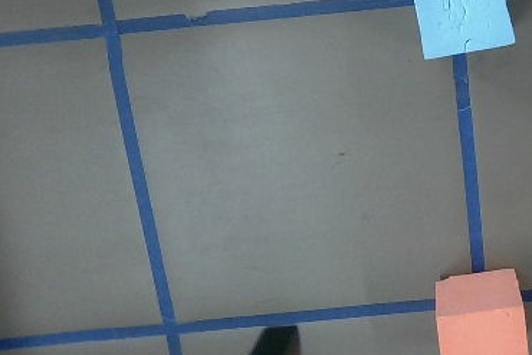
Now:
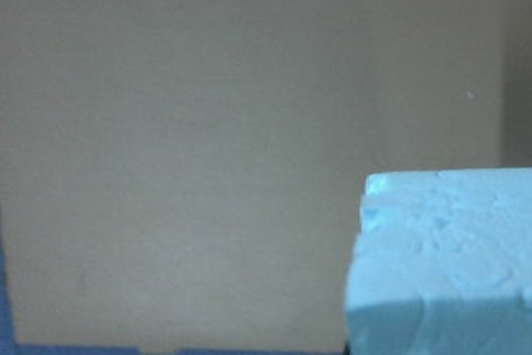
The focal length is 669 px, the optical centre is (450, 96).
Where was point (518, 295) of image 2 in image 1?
moved
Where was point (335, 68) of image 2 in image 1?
out of view
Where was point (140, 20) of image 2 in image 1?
out of view
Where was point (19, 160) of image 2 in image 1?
out of view
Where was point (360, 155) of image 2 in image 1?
out of view
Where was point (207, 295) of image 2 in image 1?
out of view
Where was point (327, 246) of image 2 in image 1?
out of view
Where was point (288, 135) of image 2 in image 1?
out of view
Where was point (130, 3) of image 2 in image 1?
out of view
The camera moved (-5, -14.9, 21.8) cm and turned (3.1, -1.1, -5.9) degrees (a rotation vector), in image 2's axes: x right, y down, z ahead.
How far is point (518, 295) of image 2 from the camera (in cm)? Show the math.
Match in image 1: it moved, so can't triangulate
Estimated depth: about 11.8 cm
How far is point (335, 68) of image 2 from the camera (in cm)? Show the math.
Match in image 1: out of view, so can't triangulate
Estimated depth: about 23.8 cm
